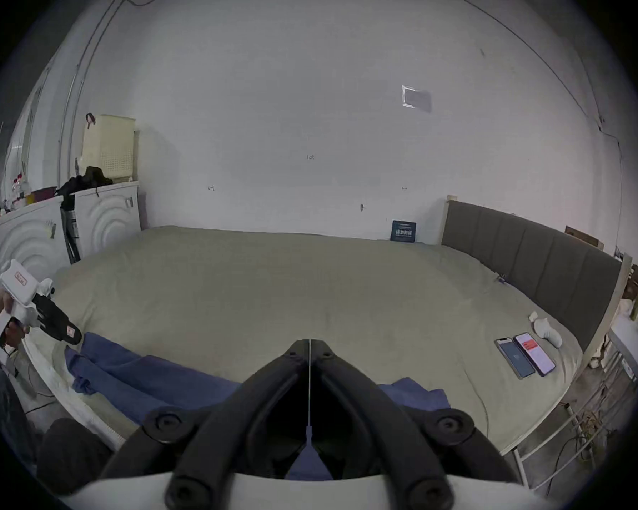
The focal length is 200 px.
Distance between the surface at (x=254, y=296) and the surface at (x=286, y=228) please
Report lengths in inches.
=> Approximately 31.1 in
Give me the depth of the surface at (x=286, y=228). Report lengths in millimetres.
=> Approximately 1259 mm
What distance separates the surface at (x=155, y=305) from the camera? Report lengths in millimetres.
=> Approximately 407 mm
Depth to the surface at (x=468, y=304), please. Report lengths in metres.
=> Approximately 0.521 m
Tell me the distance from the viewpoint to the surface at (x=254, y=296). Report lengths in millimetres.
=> Approximately 520 mm
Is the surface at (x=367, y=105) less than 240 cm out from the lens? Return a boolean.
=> True
